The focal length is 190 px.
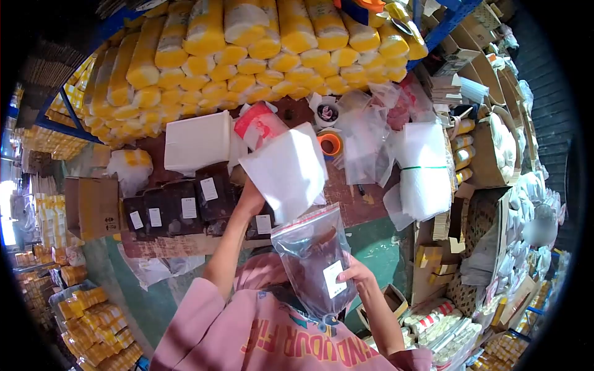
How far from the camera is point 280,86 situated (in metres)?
0.607

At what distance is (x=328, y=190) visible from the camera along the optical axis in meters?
0.720

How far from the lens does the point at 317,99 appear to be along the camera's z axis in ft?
2.295

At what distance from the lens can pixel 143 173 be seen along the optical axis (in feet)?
2.115

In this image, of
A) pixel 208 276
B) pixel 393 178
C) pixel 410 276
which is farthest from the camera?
pixel 410 276

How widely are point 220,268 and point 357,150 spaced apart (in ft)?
2.009

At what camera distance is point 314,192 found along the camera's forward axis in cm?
51.1

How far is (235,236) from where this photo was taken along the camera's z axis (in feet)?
1.228

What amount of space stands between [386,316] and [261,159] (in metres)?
0.462

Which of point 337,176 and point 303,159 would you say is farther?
point 337,176

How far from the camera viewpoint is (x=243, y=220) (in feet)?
1.259

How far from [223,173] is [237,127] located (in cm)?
21.7

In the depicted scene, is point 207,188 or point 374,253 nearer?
point 207,188

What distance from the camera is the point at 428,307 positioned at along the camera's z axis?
1197 millimetres

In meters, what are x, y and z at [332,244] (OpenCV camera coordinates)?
(0.087, 0.123, 0.360)

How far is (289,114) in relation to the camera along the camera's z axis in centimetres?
70.2

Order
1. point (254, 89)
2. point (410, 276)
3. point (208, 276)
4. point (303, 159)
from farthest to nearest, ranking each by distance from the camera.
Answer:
1. point (410, 276)
2. point (254, 89)
3. point (303, 159)
4. point (208, 276)

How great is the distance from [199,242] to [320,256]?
0.577 m

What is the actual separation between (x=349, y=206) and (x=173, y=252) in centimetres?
77.9

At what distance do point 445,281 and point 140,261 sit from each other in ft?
8.318

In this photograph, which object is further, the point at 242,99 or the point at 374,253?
the point at 374,253

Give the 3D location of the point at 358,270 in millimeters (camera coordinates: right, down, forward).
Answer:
(152, 193, 366)

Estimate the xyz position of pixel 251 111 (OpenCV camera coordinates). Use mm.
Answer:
(-147, -273, 686)
